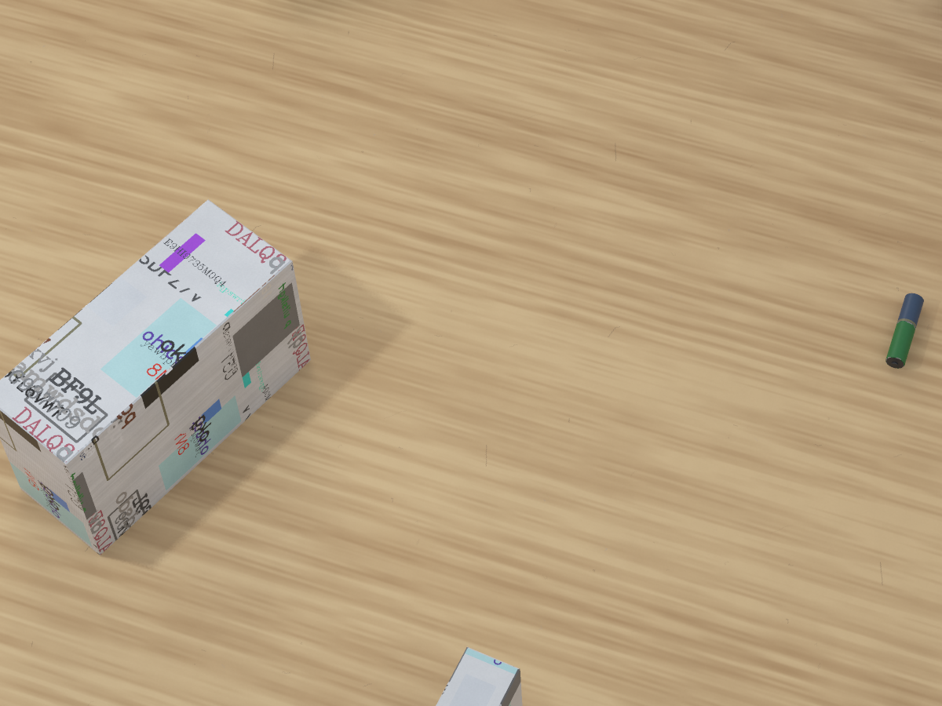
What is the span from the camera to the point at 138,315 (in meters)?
1.19

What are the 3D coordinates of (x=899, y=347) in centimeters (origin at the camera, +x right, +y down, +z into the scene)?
(22.9, -0.3, 126.2)

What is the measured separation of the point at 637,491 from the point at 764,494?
0.07 m

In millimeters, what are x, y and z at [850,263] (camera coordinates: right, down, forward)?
(210, -50, 1306)

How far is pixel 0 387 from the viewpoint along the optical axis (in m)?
1.17

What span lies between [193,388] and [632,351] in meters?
0.24

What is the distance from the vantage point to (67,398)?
1.17 metres

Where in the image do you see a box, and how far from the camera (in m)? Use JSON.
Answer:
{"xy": [152, 375], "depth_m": 1.172}

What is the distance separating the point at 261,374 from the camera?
4.103ft

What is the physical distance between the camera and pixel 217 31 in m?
1.42

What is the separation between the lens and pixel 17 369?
117.8cm

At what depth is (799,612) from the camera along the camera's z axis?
1.19 m

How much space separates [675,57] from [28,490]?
45.7 cm

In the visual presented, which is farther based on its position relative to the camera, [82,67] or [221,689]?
[82,67]

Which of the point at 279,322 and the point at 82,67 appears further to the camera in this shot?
the point at 82,67

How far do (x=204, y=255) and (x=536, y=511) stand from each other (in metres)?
0.22

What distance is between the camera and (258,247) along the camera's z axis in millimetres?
1213

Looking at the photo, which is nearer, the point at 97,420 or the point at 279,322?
the point at 97,420
